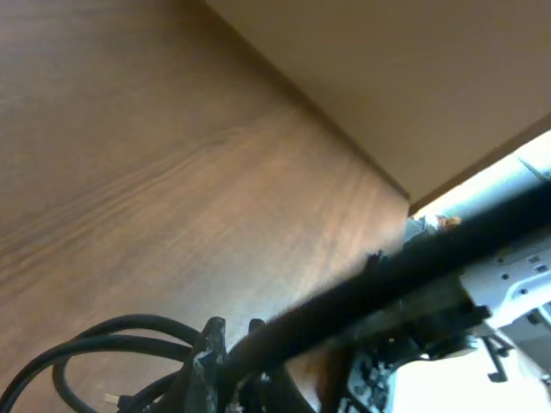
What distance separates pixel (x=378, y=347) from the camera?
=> 475 millimetres.
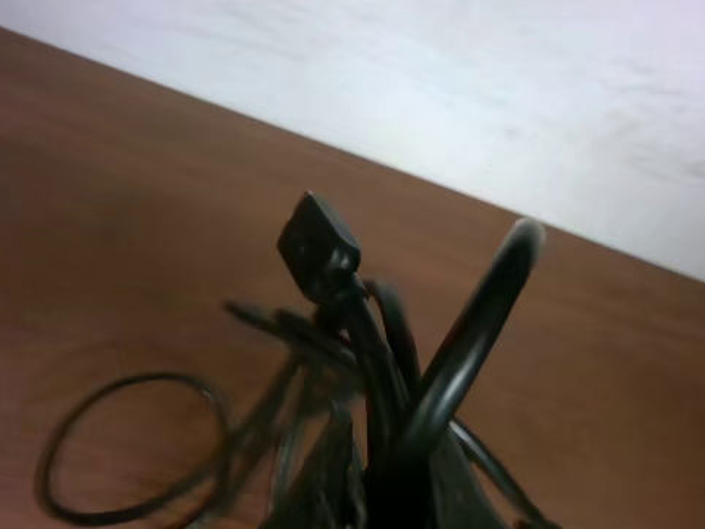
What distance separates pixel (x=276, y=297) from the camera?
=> 438 millimetres.
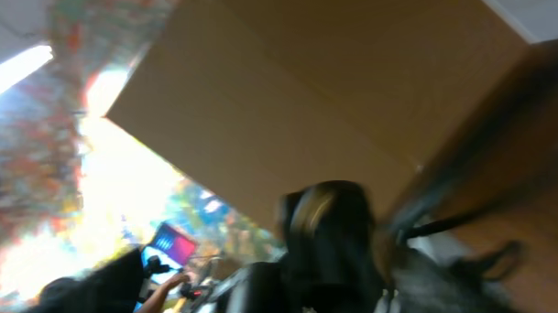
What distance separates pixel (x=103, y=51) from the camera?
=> 2015 millimetres.
